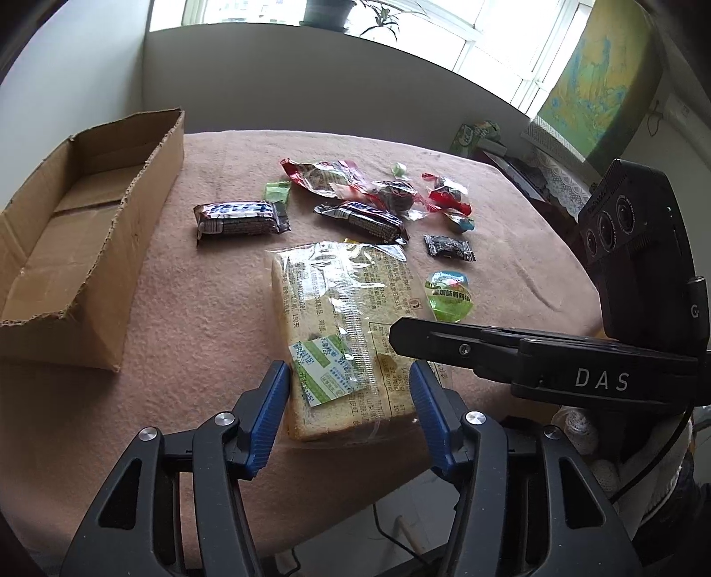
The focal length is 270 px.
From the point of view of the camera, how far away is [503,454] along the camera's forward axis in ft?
0.191

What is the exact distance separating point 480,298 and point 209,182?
286 millimetres

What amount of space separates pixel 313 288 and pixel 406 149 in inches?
15.25

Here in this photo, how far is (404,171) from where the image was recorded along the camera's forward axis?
0.337 metres

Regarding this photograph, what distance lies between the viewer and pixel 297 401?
0.110 metres

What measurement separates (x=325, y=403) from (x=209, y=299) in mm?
102

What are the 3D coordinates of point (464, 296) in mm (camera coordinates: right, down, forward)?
(88, 1, 197)

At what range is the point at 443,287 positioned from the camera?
0.666 ft

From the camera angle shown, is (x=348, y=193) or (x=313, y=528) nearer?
(x=313, y=528)

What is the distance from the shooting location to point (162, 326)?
0.138 meters

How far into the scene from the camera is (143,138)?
0.659 feet

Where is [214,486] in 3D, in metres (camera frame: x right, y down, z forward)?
(-0.033, 0.046, 0.048)

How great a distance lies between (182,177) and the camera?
8.92 inches

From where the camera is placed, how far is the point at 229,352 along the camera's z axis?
0.143 metres

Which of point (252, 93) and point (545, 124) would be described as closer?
point (252, 93)

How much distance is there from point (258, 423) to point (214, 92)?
834 millimetres

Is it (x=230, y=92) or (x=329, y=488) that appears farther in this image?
(x=230, y=92)

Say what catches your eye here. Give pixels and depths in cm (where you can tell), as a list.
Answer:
- open cardboard box (67, 249)
- black sweet (449, 249): 24.7 cm
- round table (187, 320): 14.6 cm
- green-lidded egg pack (449, 295): 19.8 cm
